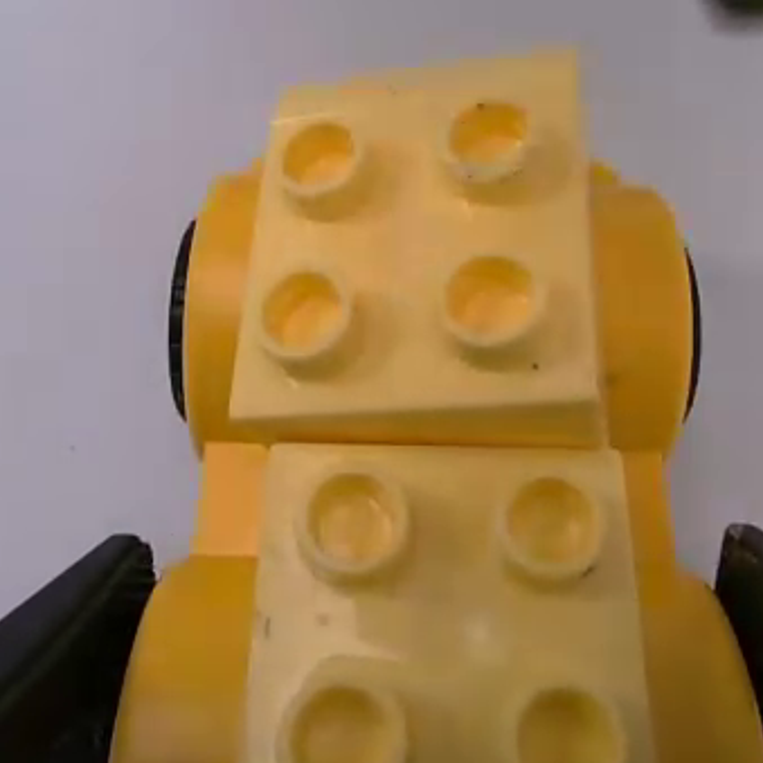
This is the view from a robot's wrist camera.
**Question:** lateral offset of the block near column 446, row 597 from the gripper fingers (centimetres)? Leave out the unit. Use signs: + is right.
**Answer:** 0.1

